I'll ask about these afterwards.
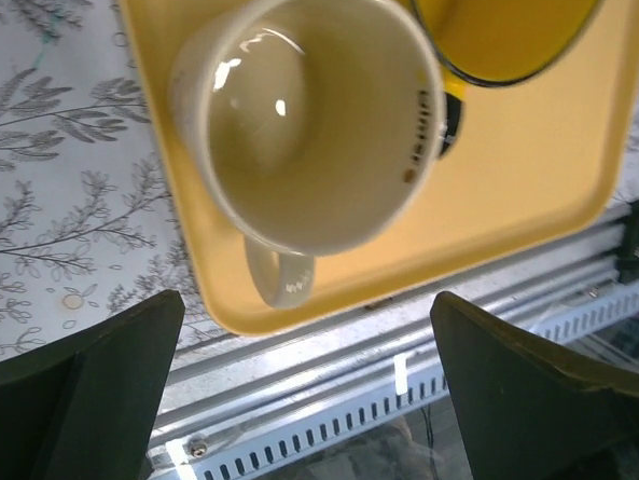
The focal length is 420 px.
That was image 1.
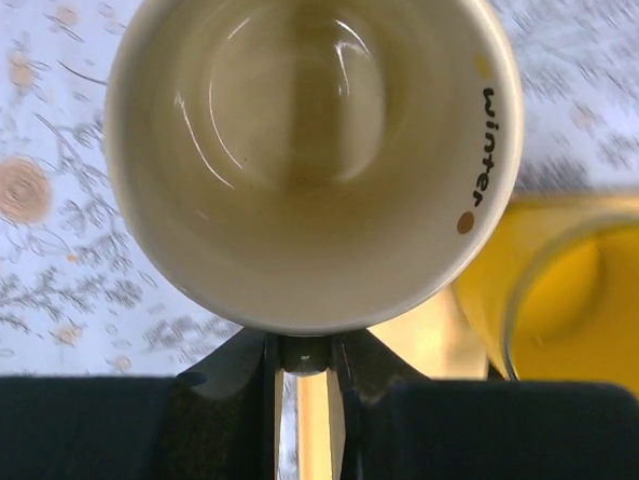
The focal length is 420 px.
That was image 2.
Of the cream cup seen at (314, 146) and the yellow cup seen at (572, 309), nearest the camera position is the cream cup.
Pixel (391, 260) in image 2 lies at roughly 10.0 centimetres from the camera.
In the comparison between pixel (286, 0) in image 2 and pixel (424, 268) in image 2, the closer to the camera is pixel (424, 268) in image 2.
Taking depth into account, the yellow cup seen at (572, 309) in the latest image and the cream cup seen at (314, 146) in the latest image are 18.3 centimetres apart.
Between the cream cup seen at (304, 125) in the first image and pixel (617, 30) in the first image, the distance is 22.2 centimetres.
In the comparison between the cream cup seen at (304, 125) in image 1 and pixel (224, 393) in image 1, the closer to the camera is the cream cup seen at (304, 125) in image 1.
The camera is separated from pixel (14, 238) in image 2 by 24.6 centimetres.
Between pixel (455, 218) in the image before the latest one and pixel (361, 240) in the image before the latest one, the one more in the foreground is pixel (361, 240) in the image before the latest one.
